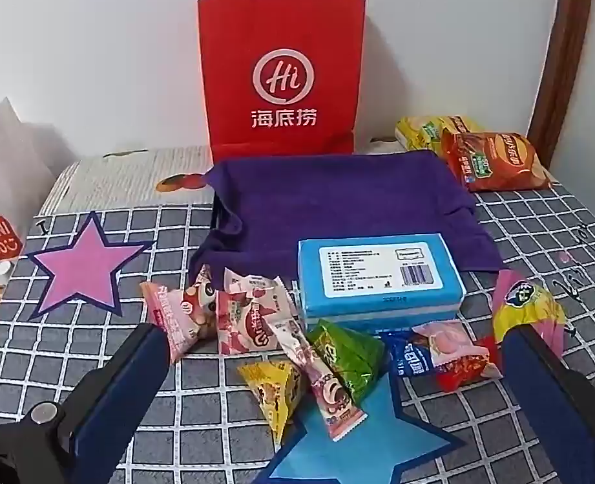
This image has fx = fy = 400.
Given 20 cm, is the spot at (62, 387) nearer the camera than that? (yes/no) No
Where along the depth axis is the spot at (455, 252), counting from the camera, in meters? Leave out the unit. 0.444
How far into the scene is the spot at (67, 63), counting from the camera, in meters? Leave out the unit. 0.547
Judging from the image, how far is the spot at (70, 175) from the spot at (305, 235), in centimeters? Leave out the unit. 43.6
